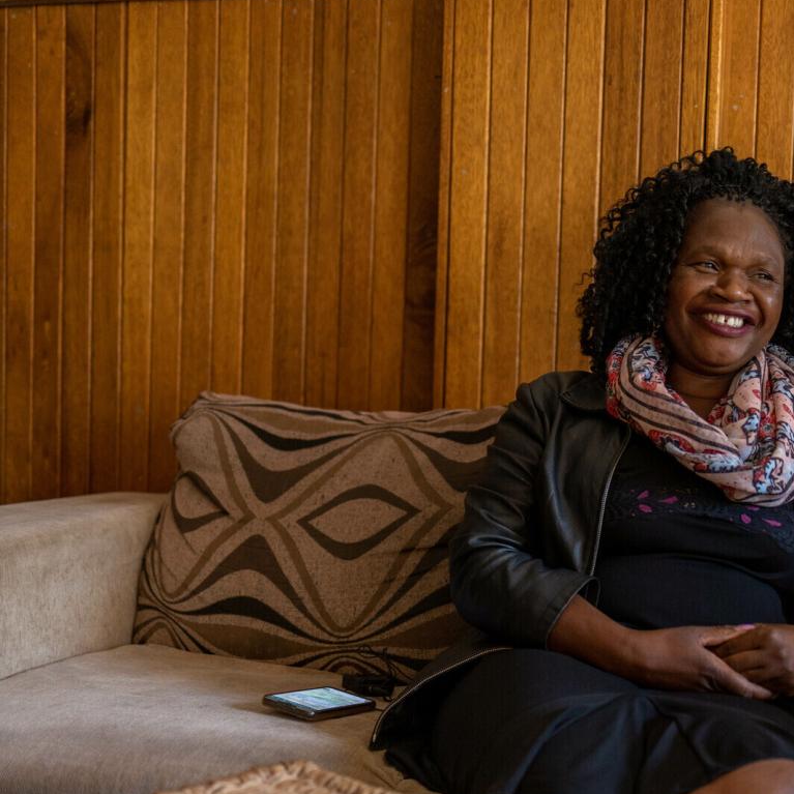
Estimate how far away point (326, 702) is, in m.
1.848
